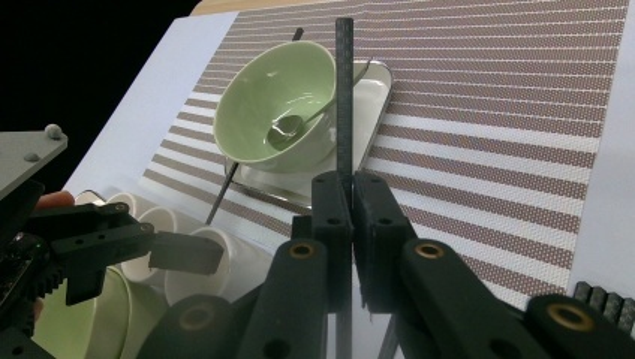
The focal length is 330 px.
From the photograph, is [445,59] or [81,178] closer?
[445,59]

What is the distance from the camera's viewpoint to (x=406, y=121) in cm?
28.2

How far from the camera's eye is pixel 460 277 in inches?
2.44

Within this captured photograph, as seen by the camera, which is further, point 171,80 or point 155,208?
point 171,80

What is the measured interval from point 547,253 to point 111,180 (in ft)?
1.66

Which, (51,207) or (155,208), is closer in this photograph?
(51,207)

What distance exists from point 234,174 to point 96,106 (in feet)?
1.70

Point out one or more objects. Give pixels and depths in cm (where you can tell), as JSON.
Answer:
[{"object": "chopstick", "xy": [342, 97]}, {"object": "striped mat", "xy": [511, 90], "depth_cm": 25.2}]

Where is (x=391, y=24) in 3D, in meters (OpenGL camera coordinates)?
(0.078, 0.161, -0.338)

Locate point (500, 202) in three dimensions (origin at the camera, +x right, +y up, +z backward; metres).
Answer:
(0.126, -0.017, -0.222)

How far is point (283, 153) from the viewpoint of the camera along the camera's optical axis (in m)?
0.24

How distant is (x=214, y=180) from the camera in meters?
0.36

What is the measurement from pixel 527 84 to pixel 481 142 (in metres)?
0.06

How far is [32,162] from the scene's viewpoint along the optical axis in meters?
0.13

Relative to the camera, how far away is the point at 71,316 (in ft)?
0.77

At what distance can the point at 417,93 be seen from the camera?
0.948 feet

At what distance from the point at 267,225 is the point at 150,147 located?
0.25 meters

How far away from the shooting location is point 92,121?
2.167ft
